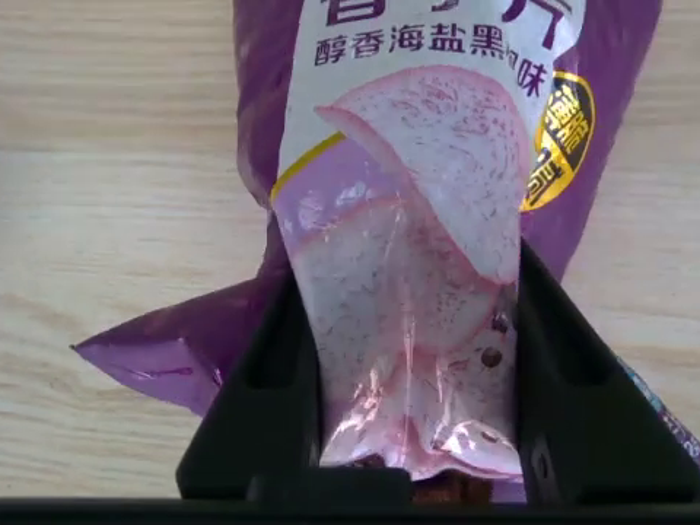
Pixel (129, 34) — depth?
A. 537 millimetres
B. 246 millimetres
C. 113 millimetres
B

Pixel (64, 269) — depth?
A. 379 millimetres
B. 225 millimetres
B

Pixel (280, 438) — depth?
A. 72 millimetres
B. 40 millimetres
A

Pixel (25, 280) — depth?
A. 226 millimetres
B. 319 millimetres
A

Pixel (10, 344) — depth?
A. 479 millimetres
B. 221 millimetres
B

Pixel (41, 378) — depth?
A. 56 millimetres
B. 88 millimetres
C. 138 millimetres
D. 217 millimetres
D

